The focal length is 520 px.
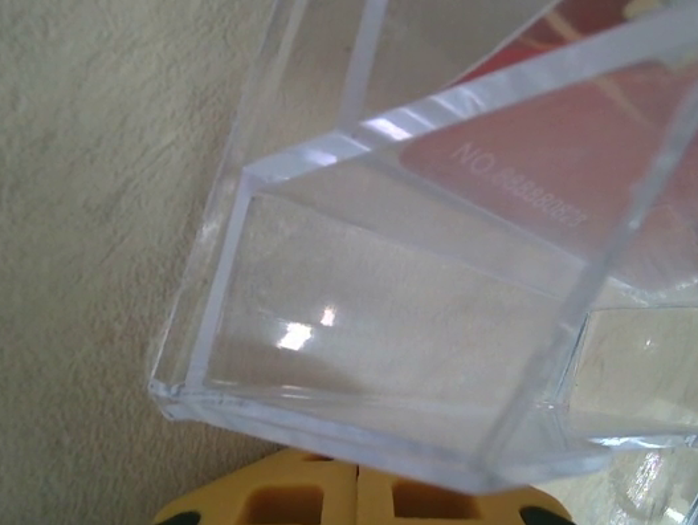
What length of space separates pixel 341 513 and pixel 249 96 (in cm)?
5.3

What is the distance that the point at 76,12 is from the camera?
0.052 meters

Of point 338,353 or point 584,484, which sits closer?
point 338,353

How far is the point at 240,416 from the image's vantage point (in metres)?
0.077

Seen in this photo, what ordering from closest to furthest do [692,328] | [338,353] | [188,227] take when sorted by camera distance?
[188,227]
[338,353]
[692,328]

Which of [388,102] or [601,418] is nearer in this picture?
[388,102]

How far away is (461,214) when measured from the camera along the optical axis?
3.70 inches

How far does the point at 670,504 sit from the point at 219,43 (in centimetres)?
28.9

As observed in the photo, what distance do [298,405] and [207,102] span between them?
0.048 meters

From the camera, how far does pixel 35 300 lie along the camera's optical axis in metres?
0.057

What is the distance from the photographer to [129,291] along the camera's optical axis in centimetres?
6.3

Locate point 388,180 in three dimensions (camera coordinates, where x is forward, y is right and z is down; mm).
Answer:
(82, 6, -13)

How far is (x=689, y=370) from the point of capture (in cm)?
21.2

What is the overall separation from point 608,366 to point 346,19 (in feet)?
0.443

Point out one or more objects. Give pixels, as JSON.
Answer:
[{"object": "clear case", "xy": [370, 402]}]

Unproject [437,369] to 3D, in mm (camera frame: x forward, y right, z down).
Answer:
(103, 18, 21)

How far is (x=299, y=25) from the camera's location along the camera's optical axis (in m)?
0.067

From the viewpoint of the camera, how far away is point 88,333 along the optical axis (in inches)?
2.41
